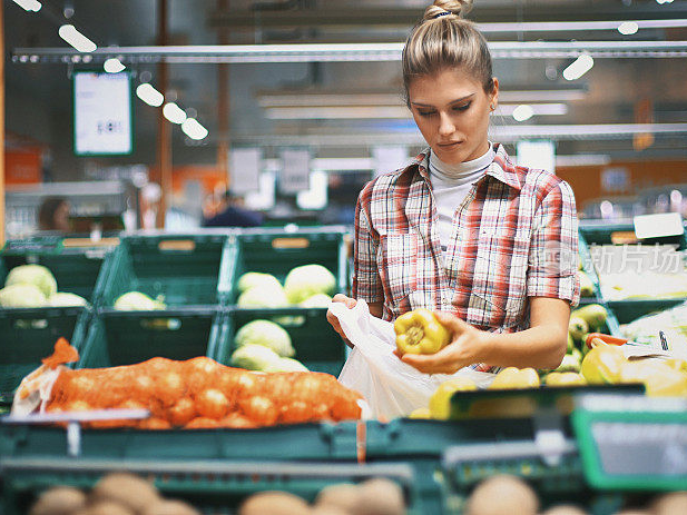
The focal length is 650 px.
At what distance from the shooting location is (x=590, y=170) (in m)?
23.3

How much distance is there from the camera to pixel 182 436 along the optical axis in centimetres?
117

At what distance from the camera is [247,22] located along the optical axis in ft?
24.2

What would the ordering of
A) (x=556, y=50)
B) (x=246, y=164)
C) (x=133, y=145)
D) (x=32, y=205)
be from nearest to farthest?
(x=556, y=50) < (x=133, y=145) < (x=32, y=205) < (x=246, y=164)

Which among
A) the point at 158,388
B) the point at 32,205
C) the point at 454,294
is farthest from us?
the point at 32,205

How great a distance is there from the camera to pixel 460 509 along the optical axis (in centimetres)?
97

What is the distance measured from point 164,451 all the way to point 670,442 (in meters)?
0.82

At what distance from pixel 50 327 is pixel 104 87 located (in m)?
3.10

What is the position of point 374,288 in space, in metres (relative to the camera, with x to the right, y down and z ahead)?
(0.10, 0.10, 2.18)

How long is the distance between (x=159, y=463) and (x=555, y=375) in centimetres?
107

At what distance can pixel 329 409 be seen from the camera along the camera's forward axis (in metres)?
1.51

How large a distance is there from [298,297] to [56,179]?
1584 centimetres

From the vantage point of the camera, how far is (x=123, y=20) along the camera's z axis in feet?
35.4

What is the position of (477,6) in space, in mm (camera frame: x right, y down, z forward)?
(1663, -3132, 8131)

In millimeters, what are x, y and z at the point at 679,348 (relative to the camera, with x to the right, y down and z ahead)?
(1497, 407, 2909)

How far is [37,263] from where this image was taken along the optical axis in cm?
419

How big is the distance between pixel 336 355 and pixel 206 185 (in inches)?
805

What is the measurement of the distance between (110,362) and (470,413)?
119 inches

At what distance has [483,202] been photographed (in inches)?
76.2

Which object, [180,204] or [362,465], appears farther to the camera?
[180,204]

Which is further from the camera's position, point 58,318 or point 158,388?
point 58,318

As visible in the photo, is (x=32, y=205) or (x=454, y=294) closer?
(x=454, y=294)

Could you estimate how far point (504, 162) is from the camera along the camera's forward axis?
198 cm
